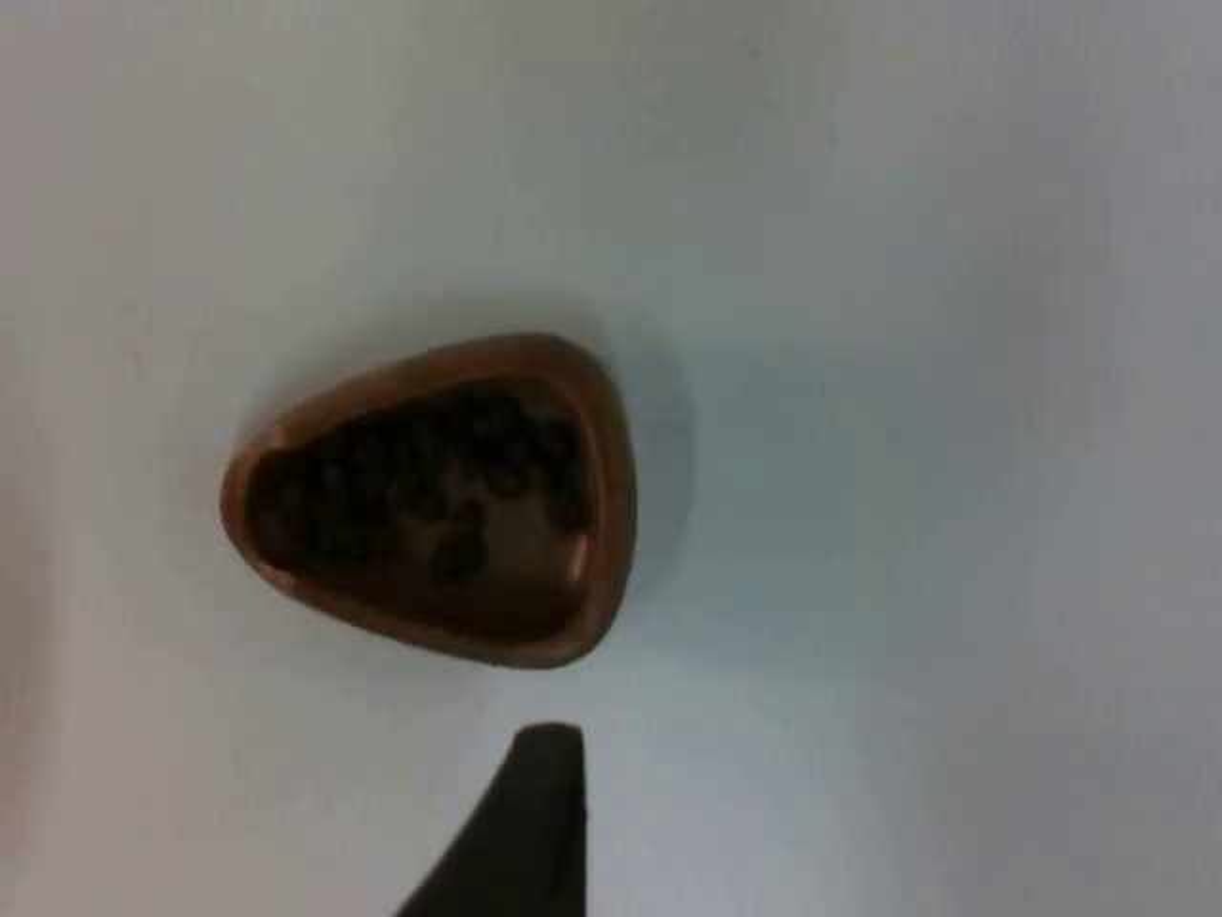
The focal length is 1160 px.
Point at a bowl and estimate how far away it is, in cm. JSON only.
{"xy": [443, 501], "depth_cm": 27.8}
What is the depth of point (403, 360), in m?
0.282
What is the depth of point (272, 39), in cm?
28.1
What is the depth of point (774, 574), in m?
0.286
